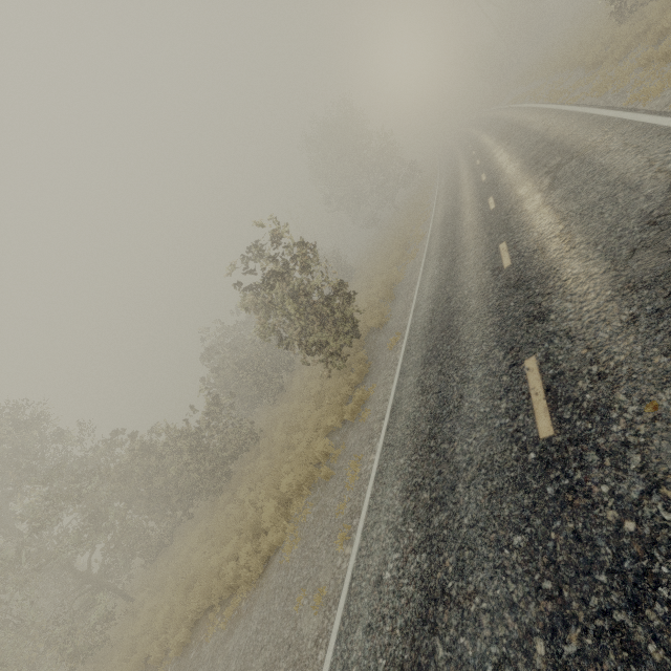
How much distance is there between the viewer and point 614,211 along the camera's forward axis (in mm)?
5996

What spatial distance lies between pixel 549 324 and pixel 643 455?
2.63 meters

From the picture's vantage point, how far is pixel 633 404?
11.4 feet

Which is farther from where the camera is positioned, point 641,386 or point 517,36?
point 517,36

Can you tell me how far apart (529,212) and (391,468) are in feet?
24.7

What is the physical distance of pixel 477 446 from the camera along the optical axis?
191 inches

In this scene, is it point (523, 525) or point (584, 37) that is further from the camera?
point (584, 37)

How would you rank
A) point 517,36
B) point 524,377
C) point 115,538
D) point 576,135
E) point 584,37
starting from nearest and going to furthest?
1. point 524,377
2. point 576,135
3. point 115,538
4. point 584,37
5. point 517,36

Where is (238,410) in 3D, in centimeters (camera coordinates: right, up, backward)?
(-690, -533, -2386)

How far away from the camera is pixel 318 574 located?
638cm

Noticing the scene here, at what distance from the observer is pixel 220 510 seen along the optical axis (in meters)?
14.9

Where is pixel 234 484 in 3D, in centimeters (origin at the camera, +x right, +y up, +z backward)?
(-465, -686, -1541)

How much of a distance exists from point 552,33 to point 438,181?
22.2m

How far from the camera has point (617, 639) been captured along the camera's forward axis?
246cm

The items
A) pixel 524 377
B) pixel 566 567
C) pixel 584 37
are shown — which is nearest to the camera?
pixel 566 567

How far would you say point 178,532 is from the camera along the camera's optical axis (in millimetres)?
18781

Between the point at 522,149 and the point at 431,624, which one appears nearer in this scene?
the point at 431,624

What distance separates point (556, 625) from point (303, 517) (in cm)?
641

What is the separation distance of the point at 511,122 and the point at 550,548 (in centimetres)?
2439

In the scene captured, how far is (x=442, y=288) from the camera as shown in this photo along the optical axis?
1052 cm

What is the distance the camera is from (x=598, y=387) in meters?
3.93

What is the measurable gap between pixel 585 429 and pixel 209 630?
402 inches
